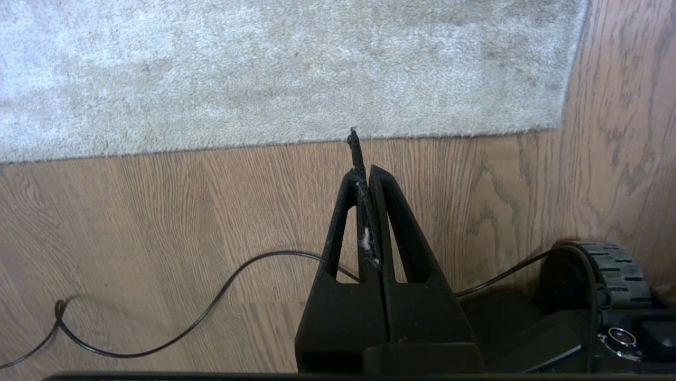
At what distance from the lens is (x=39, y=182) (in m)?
0.513

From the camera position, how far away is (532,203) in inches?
19.73

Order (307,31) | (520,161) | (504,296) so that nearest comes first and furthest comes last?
(307,31), (520,161), (504,296)

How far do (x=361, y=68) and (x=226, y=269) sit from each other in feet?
1.238

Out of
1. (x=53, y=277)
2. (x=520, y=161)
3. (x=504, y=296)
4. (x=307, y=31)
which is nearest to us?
(x=307, y=31)

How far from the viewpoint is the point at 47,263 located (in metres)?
0.577

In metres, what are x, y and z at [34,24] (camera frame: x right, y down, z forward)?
(-0.366, -0.209, 0.407)

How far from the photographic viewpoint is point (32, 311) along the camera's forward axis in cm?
62.3

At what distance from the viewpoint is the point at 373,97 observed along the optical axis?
16.93 inches

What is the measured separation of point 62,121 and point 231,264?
30.7cm

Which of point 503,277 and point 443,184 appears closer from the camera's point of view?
point 443,184

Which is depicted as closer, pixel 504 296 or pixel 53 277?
pixel 504 296

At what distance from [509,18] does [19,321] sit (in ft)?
3.055

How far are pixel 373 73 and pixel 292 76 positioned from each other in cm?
9.9

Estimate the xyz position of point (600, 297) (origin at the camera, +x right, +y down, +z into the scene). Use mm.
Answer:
(306, 115, 400)

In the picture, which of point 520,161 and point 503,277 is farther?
point 503,277

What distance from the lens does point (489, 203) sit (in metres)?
0.503

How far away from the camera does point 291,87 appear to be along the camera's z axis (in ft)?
1.406

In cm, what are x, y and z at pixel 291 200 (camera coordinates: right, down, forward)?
(-7.0, 0.4, 50.7)

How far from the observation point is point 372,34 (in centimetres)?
39.9

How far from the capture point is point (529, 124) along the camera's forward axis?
16.92 inches

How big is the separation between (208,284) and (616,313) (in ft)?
1.844

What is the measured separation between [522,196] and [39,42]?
0.664 m
